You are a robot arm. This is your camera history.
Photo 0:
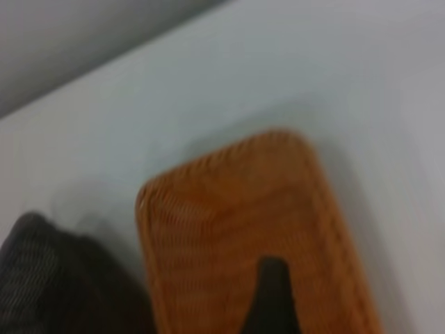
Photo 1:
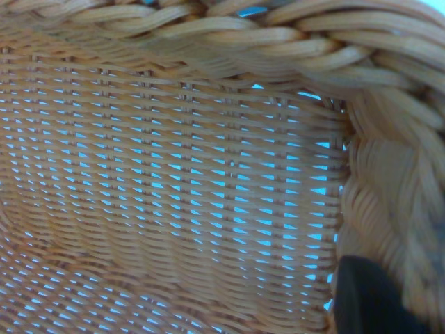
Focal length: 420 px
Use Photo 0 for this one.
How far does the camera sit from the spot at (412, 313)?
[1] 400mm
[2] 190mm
1
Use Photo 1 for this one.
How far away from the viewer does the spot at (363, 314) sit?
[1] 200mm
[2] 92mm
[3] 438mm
2
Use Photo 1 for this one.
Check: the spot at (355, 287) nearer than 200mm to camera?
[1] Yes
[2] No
1
